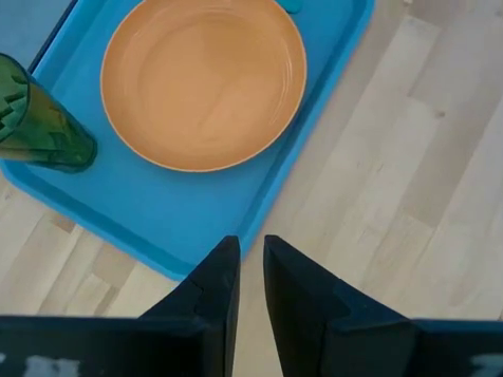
Input: How far do the arm's fingertips sit from the green cup?
Output: 0.344 m
Input: Is the tray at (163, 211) leftward or rightward of the gripper?
Output: left
Input: Moving forward 0.6 m along where it's aimed, does the hand stay short of the tray? Return a boolean.
Output: false
